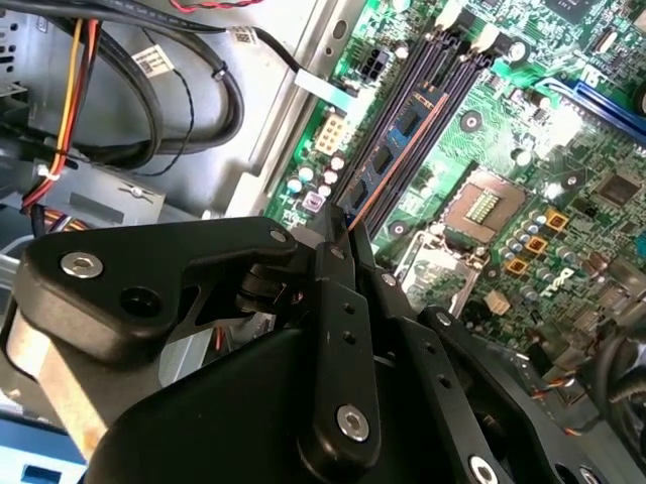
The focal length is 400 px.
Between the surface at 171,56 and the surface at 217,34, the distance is 1.1 inches.
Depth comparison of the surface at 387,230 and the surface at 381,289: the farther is the surface at 387,230.
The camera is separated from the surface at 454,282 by 10.7 inches.
